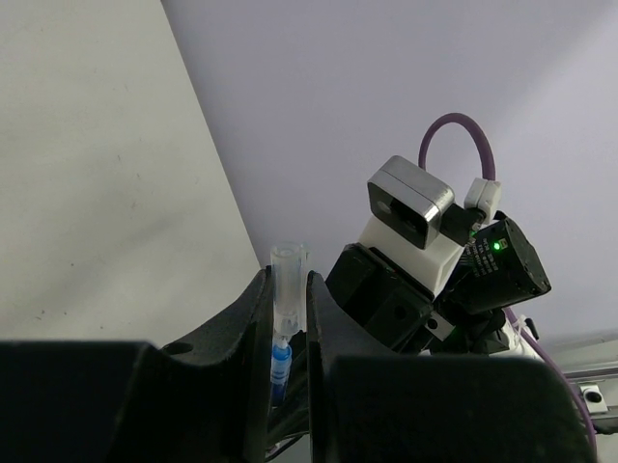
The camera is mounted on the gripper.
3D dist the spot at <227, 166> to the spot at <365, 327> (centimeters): 68.1
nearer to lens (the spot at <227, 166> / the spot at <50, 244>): spot at <50, 244>
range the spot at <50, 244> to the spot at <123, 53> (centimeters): 32.5
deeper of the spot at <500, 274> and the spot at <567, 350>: spot at <567, 350>
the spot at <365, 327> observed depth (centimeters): 21.3
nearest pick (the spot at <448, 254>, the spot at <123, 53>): spot at <448, 254>
